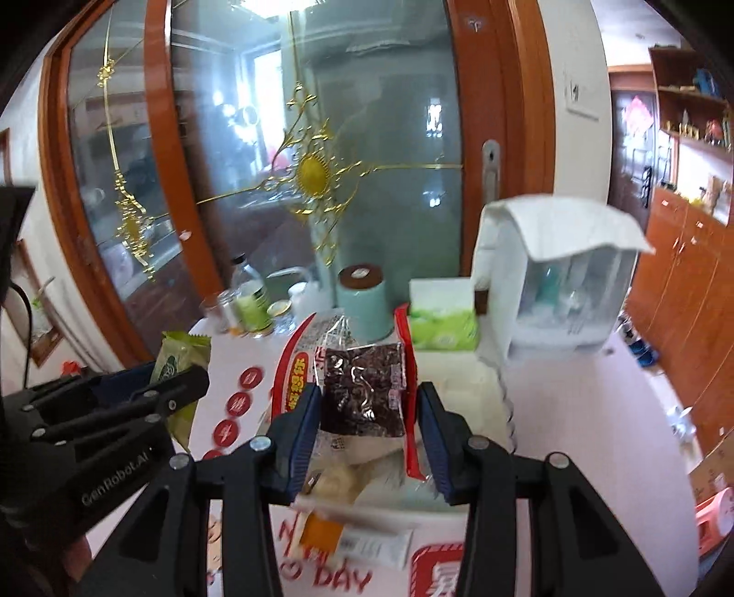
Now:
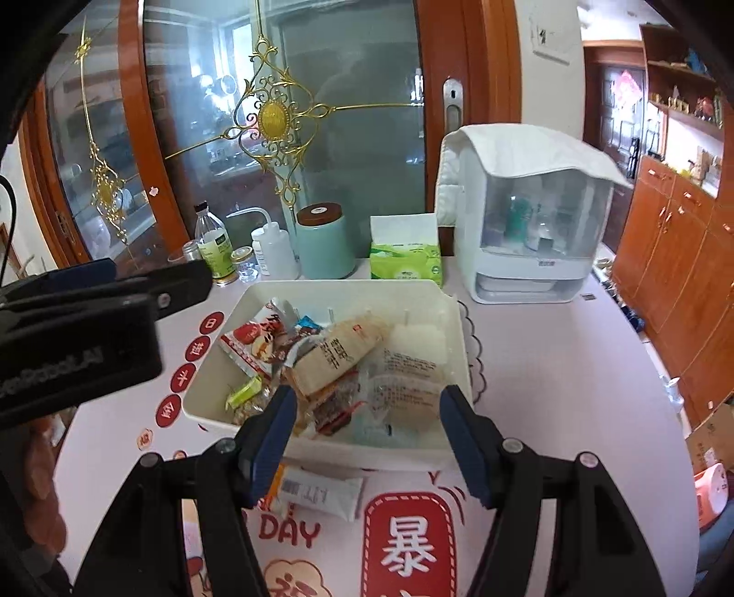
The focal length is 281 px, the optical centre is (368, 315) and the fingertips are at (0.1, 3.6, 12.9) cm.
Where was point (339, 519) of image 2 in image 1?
[389, 568]
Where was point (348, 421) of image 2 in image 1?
[399, 486]
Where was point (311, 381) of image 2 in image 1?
[361, 449]
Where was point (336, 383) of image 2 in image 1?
[385, 451]
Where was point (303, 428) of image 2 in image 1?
[358, 491]
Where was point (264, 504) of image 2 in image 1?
[321, 558]
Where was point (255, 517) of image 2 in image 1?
[310, 567]
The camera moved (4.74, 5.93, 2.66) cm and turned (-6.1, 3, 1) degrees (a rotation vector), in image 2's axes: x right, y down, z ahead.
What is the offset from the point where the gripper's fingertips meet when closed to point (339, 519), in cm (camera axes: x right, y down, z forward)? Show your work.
Same point in image 1: (389, 568)
Lens distortion: too large to triangulate
Depth ≈ 24.1 cm
Right of the camera ≈ -3.1 cm
Down from the camera ≈ 21.6 cm
From the fingertips = (right, down, depth) - fingertips = (-3.1, 21.6, 24.1) - (0.1, 3.6, 12.9) = (-3.2, 18.0, 11.2) cm
Between the fingers? no
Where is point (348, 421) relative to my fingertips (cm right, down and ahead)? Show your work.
Same point in image 1: (399, 486)
Lens distortion: too large to triangulate
Depth ≈ 26.6 cm
Right of the camera ≈ -1.9 cm
Down from the camera ≈ 10.5 cm
From the fingertips = (right, down, depth) - fingertips = (-1.9, 10.5, 26.6) - (0.1, 3.6, 12.9) = (-2.0, 6.9, 13.7) cm
Between the fingers? no
